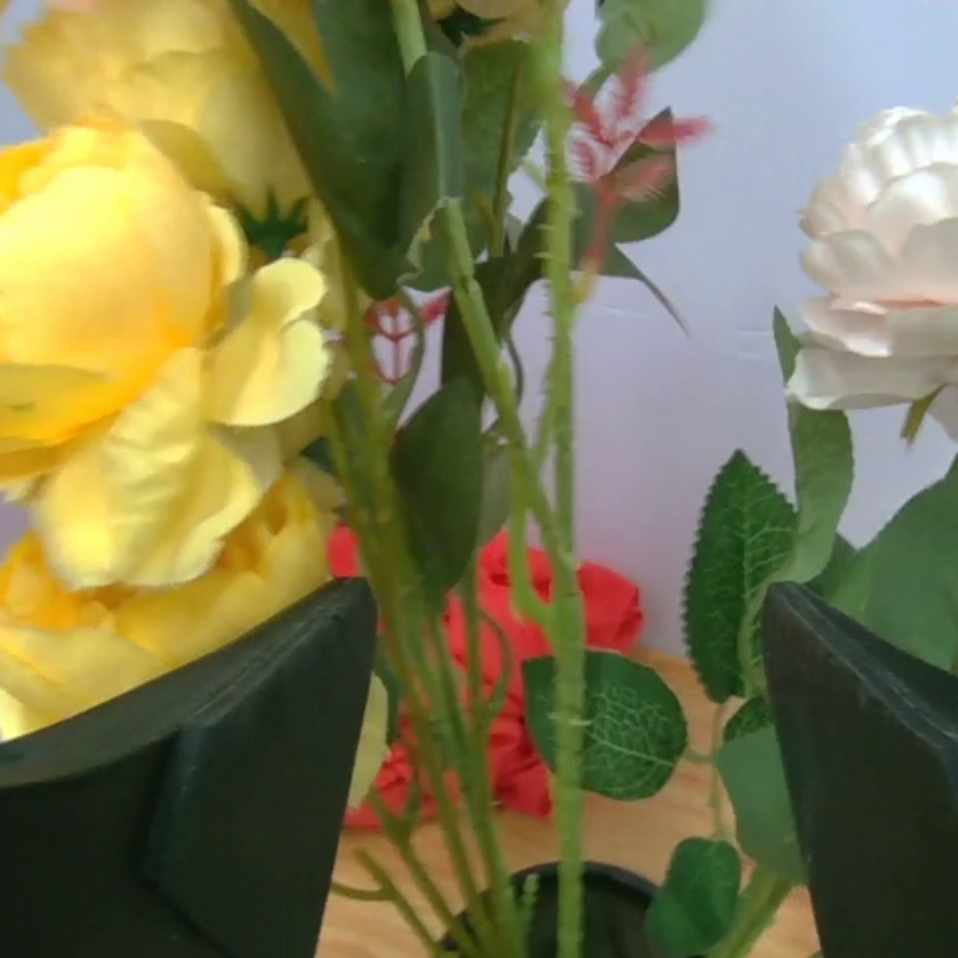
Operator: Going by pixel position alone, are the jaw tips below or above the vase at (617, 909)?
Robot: above
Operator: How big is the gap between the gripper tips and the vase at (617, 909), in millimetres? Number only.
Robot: 111
